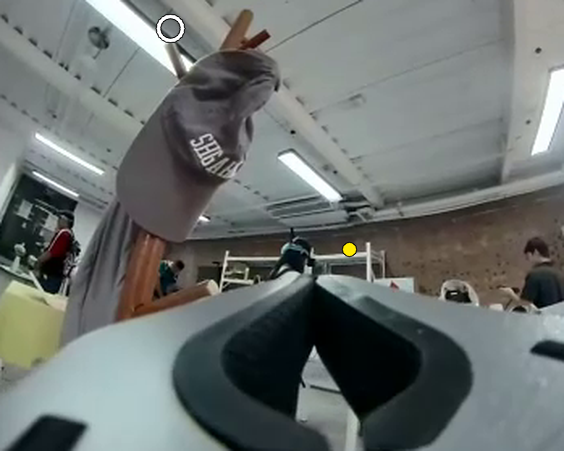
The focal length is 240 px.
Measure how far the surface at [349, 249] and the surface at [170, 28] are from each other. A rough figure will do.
Between the surface at [349, 249] and the surface at [170, 28], the distance is 3.8 m.
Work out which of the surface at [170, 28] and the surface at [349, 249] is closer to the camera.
From the camera's viewpoint, the closer of the surface at [170, 28] and the surface at [349, 249] is the surface at [170, 28].
